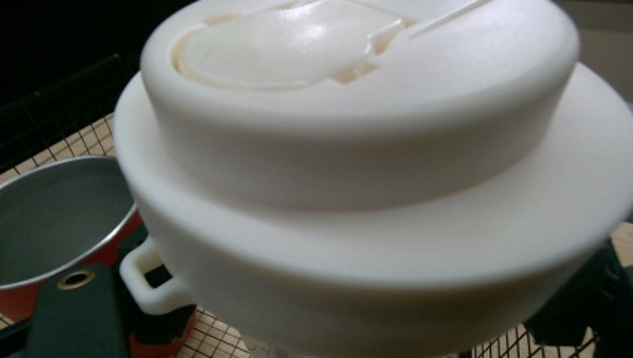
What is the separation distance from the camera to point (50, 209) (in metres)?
0.19

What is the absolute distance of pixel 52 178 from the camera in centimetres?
18.8

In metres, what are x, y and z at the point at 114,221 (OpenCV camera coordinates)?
(-0.134, 0.029, 0.214)

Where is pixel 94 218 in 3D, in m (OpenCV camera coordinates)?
(-0.143, 0.026, 0.208)

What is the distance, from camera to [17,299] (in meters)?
0.13

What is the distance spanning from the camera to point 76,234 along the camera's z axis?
0.20 metres

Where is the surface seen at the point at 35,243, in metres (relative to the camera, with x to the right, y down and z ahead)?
(-0.163, 0.038, 0.187)

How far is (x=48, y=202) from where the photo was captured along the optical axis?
19.0cm

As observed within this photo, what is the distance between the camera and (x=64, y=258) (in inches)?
7.87

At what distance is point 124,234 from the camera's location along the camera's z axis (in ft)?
0.50

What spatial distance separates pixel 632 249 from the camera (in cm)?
31.0

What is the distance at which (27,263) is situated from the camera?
180 millimetres
